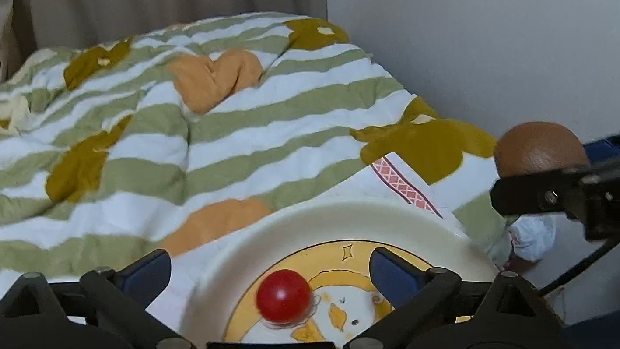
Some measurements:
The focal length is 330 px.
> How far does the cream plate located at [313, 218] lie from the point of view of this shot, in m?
0.210 meters
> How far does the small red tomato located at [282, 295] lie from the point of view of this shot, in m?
0.175 meters
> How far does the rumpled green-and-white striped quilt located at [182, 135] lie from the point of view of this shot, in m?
0.583 meters
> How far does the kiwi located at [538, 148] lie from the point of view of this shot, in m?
0.114 meters
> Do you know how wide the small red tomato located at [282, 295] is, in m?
0.033 meters
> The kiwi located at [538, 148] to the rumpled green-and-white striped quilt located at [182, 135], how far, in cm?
55.3 centimeters
